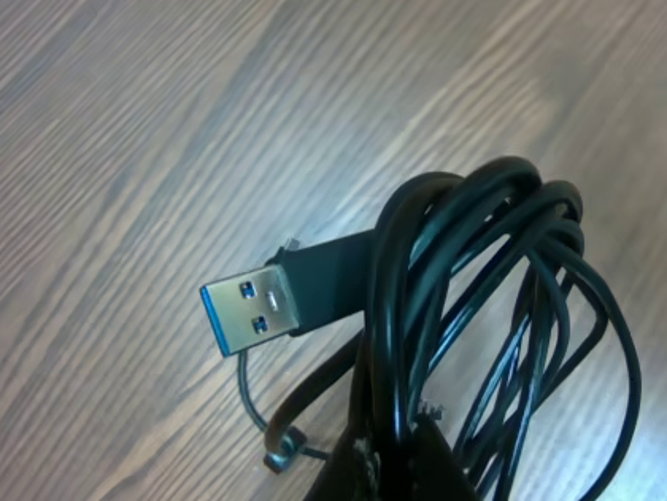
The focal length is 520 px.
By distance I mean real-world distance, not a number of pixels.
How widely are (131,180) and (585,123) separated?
0.30 m

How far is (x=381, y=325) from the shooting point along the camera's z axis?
87 millimetres

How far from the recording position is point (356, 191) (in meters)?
0.34

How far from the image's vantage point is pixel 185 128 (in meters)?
0.35

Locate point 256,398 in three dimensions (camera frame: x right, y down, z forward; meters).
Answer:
(-0.046, 0.090, 0.324)

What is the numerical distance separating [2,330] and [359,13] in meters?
0.30

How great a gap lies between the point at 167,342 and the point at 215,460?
0.251ft

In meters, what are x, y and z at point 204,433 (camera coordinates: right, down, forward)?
(-0.077, 0.110, 0.323)

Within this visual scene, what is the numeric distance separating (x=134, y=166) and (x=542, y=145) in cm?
26.8

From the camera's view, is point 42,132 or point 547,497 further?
point 42,132

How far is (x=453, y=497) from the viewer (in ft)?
0.20

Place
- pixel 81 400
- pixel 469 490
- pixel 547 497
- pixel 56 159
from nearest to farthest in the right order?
pixel 469 490 → pixel 547 497 → pixel 81 400 → pixel 56 159

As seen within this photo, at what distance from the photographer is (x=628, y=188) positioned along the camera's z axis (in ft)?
1.08

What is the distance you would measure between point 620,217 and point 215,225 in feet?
0.88

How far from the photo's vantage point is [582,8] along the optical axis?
0.35 metres

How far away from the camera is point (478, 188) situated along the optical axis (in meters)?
0.10

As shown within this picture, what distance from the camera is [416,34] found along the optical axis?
1.151 feet

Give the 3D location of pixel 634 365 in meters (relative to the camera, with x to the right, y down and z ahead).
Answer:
(0.194, 0.074, 0.309)

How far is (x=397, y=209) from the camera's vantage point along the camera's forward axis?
3.83 inches

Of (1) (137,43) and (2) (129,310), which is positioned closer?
(2) (129,310)

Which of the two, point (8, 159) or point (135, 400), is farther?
point (8, 159)

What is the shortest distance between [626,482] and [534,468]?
6.1 centimetres

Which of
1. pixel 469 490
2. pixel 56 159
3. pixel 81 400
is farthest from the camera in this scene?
pixel 56 159
